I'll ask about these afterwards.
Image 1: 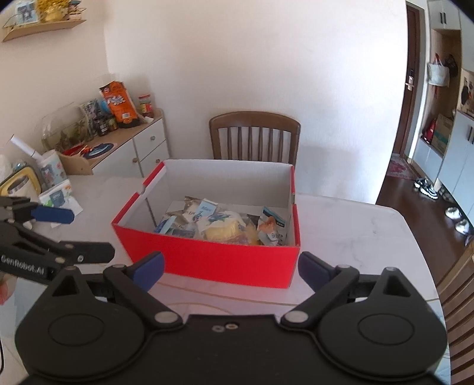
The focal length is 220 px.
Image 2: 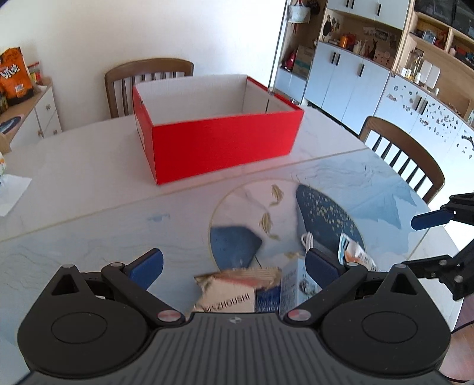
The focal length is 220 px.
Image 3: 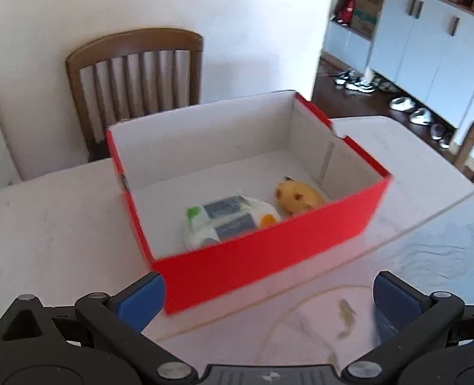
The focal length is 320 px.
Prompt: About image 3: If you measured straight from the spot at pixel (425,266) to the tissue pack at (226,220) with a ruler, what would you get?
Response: 277 mm

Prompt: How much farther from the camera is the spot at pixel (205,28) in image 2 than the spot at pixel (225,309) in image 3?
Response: 565 mm

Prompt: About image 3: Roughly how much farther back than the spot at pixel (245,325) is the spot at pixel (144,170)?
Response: 117 mm

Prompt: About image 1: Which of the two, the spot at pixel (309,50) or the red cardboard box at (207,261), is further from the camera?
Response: the spot at pixel (309,50)

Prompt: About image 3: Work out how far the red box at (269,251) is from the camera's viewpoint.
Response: 314 mm

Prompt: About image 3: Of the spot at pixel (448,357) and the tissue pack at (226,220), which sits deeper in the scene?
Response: the tissue pack at (226,220)

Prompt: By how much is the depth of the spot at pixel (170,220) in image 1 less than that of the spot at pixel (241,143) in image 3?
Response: 127 mm

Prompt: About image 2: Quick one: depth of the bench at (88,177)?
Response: 333 mm

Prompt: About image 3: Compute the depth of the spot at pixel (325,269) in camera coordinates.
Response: 375 mm

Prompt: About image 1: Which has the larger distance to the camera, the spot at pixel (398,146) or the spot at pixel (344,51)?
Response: the spot at pixel (398,146)

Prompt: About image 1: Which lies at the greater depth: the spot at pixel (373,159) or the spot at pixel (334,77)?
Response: the spot at pixel (373,159)

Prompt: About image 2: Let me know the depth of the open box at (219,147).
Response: 347 mm

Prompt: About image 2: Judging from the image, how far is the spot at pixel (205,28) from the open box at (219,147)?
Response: 978 mm

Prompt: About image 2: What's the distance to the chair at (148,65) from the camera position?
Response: 895 mm

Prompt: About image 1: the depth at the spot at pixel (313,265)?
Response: 106 mm

